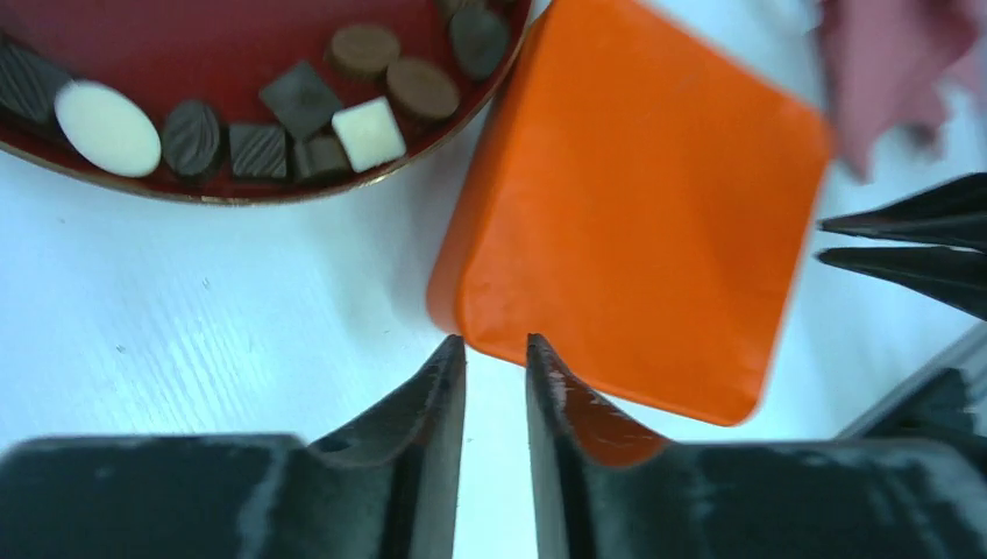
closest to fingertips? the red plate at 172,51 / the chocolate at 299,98 Should be the chocolate.
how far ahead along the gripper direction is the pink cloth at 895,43 It's 277 millimetres.
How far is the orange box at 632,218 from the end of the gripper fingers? Roughly 126 millimetres.
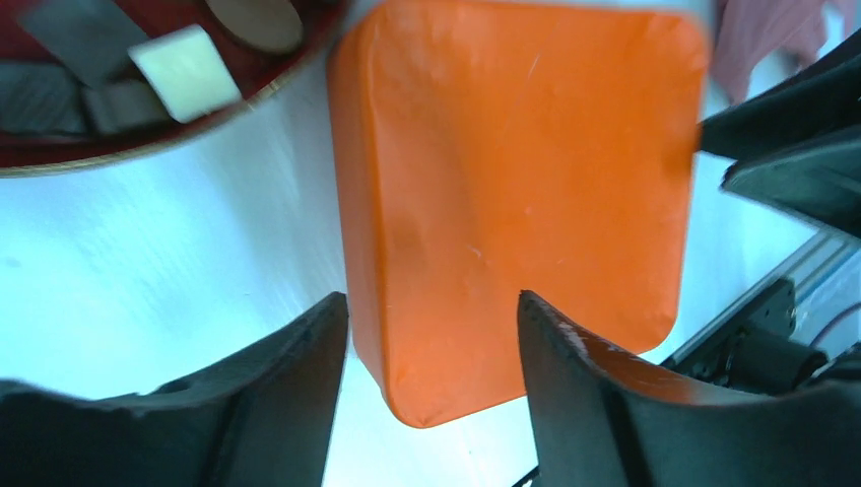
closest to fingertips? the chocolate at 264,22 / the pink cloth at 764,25 Should be the chocolate.
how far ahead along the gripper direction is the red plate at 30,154 It's 38 millimetres.
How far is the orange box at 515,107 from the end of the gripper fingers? Roughly 91 millimetres.
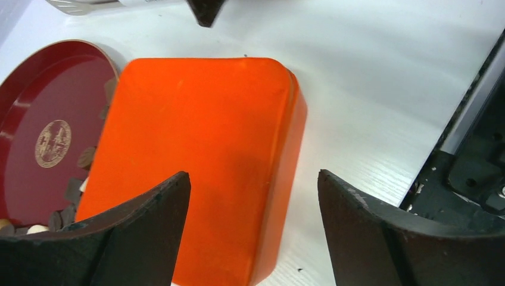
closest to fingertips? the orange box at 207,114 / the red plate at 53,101 Should be the orange box.
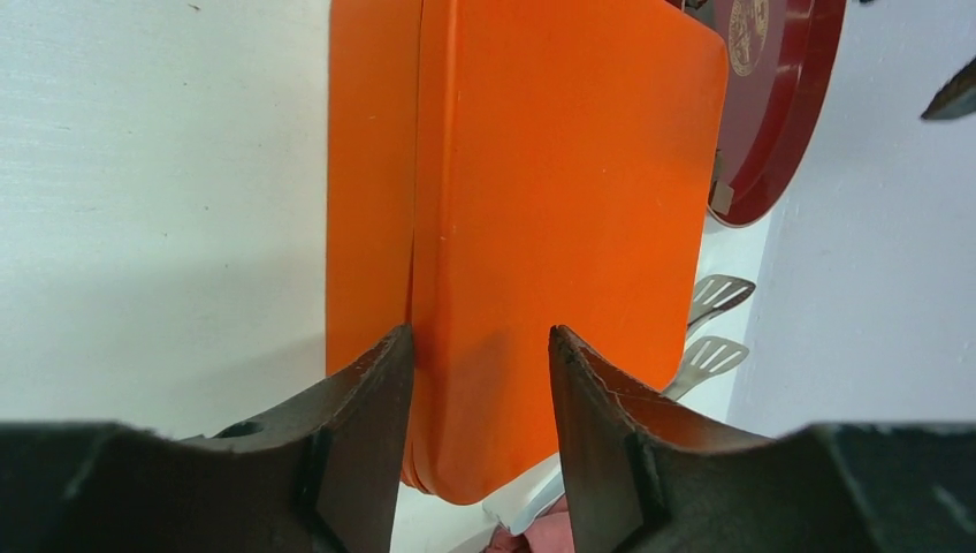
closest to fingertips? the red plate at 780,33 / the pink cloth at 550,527 Should be the pink cloth.
